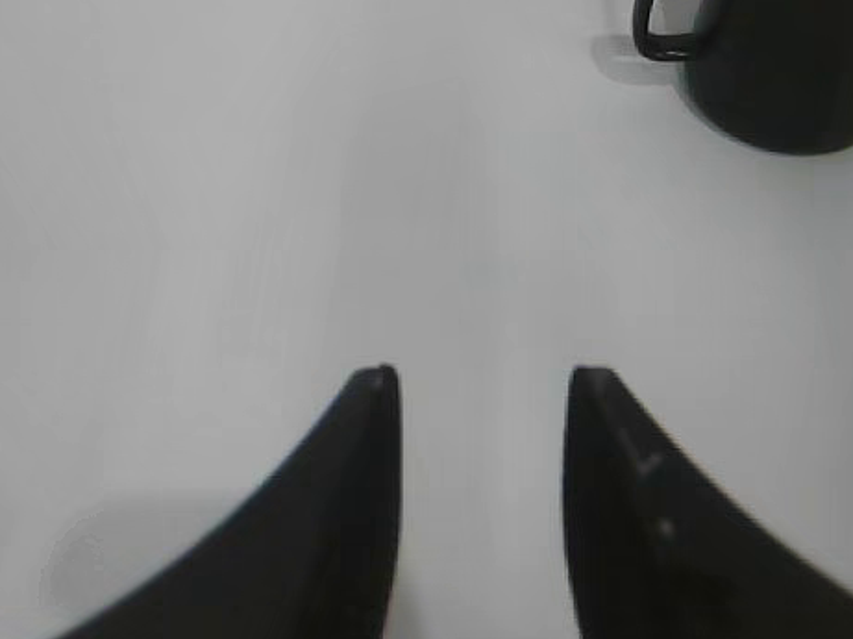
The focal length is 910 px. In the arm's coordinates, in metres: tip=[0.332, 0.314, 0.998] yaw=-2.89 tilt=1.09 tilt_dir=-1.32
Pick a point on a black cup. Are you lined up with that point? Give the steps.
Black cup: at (820, 6)
Spot straight below the gripper: below the picture
Offset right in the picture ≈ 0.131 m
Offset up in the picture ≈ 0.219 m
Picture right, in the arm's axes = (cos(yaw), sin(yaw)) = (cos(-2.89), sin(-2.89)) = (-0.969, -0.249)
Picture up, in the arm's axes = (-sin(yaw), cos(yaw)) = (0.249, -0.969)
Move = offset right × picture right + offset up × picture up = 0.131 × (-0.969, -0.249) + 0.219 × (0.249, -0.969) = (-0.072, -0.245) m
New position = tip + move = (0.332, 0.314) + (-0.072, -0.245) = (0.260, 0.069) m
Length of the move = √((-0.072)² + (-0.245)²) = 0.255 m
Lined up (within 0.02 m)? 0.255 ≥ 0.02, so no
